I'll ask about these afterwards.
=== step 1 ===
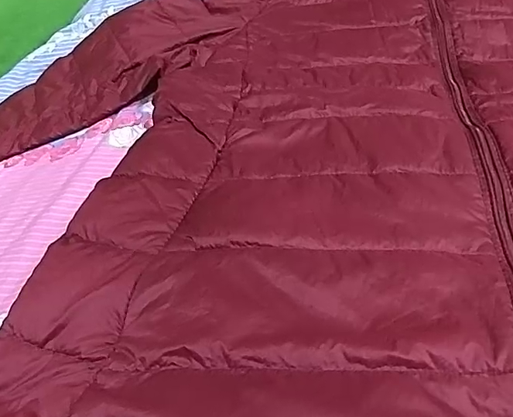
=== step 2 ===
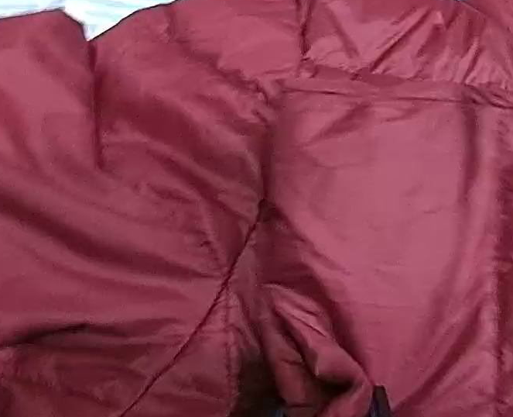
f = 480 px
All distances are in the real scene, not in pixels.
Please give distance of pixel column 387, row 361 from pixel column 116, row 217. Approx. 8.1cm.
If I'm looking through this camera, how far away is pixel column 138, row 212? Approx. 13.2cm.
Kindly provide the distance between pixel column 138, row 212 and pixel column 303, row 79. Approx. 6.7cm.
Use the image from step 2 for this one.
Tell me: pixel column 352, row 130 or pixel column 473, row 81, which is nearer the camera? Pixel column 352, row 130.
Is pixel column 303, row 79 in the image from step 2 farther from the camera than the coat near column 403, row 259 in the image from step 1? No.
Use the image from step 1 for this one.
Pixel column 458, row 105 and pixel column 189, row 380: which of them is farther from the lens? Pixel column 458, row 105.
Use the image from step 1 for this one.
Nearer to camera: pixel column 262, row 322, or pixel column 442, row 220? Pixel column 262, row 322.
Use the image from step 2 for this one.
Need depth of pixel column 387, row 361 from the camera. Approx. 11.3cm.
